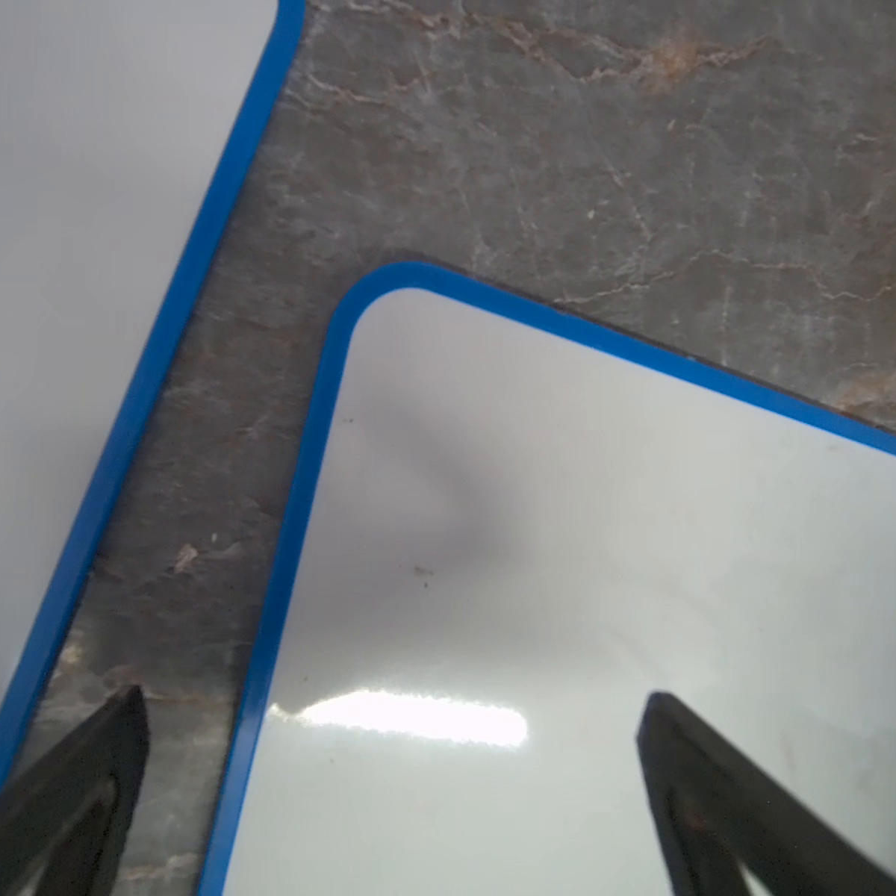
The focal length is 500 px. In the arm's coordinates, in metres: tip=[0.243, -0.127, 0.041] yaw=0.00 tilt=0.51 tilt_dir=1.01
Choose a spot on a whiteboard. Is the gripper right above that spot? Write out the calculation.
Whiteboard: at (578, 527)
Where the gripper would land: (345, 657)
Gap right in the image ≈ 0.064 m
Gap up in the image ≈ 0.027 m
Image right, in the arm's axes = (cos(yaw), sin(yaw)) = (cos(0.00), sin(0.00)) = (1.000, 0.000)
Image up, in the arm's axes = (-sin(yaw), cos(yaw)) = (0.000, 1.000)
Move = gap right · image right + gap up · image up = 0.064 · (1.000, 0.000) + 0.027 · (0.000, 1.000) = (0.064, 0.027) m
Target = tip + move = (0.243, -0.127) + (0.064, 0.027) = (0.307, -0.100) m
Length of the move = √(0.064² + 0.027²) = 0.069 m
Lined up (within 0.02 m)? 0.069 ≥ 0.02, so no
